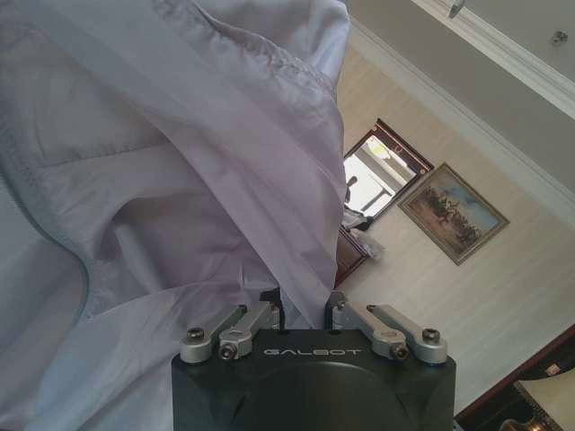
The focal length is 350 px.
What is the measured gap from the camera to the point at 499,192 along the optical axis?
3281mm

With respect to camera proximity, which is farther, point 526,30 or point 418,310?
point 418,310

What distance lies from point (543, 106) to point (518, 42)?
477 mm

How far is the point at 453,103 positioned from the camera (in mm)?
3448

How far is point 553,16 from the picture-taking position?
2.005 m

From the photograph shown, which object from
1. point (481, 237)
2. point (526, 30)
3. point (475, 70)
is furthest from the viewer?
point (481, 237)

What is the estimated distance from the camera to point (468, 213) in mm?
3333

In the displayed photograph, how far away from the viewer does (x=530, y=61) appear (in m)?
2.362

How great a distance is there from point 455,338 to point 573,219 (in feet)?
4.896

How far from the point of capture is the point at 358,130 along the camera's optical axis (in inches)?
146.84

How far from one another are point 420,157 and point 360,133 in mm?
671

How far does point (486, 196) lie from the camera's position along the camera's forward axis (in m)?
3.313

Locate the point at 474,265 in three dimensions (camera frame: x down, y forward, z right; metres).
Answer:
(0.445, 3.292, 1.804)

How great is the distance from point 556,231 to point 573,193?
35.7cm

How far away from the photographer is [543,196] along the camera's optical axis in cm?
317.2

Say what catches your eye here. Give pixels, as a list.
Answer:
- shirt (179, 179)

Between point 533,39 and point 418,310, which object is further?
point 418,310

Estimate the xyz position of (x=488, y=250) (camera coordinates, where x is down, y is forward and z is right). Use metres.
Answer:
(0.299, 3.269, 1.919)
